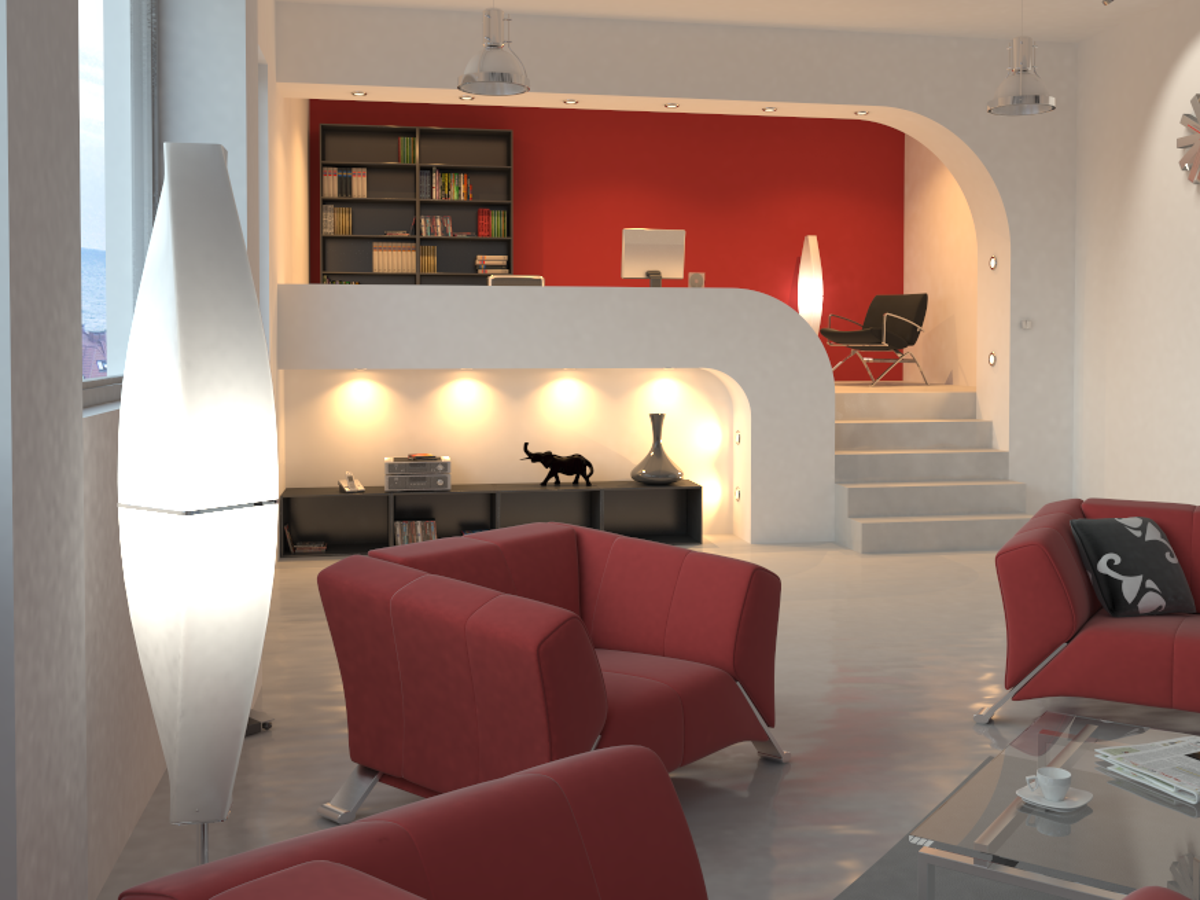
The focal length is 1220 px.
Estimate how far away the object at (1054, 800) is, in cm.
289.3
